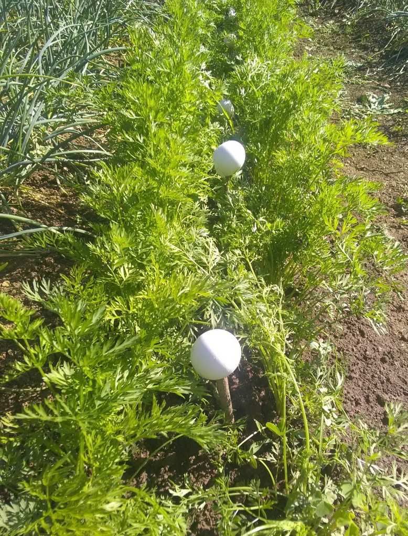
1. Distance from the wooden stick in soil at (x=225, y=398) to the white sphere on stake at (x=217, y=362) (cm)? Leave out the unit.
12.8
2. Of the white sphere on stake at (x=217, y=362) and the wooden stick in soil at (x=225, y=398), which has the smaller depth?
white sphere on stake
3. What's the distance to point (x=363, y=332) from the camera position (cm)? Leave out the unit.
97.8
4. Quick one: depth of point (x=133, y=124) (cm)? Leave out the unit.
88.6
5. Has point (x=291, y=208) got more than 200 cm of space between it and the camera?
No
